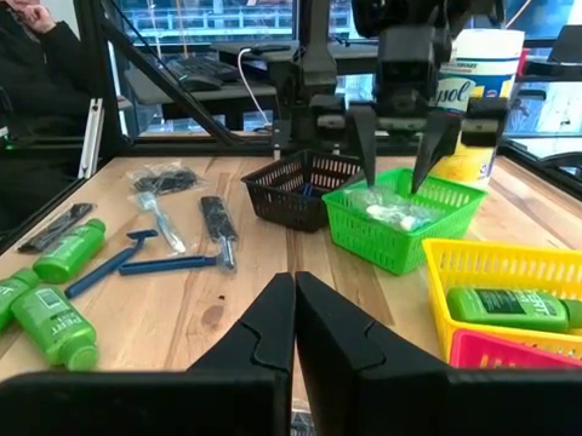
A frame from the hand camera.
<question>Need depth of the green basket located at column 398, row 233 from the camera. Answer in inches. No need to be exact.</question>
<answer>14 in</answer>
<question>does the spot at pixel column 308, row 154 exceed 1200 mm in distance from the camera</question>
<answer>No</answer>
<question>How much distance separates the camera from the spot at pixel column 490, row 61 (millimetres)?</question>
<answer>516 mm</answer>
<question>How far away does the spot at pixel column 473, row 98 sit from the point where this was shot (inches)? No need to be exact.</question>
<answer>15 in</answer>
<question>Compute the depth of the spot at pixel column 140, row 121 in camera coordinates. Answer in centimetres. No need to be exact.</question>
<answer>95 cm</answer>
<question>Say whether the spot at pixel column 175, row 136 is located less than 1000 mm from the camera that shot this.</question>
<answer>Yes</answer>
